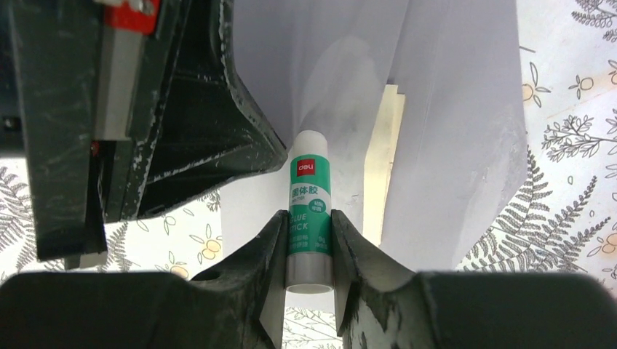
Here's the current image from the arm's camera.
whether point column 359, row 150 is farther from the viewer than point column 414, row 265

nope

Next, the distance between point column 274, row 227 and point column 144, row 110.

63 mm

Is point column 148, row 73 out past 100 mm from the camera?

nope

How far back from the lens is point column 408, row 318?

41 mm

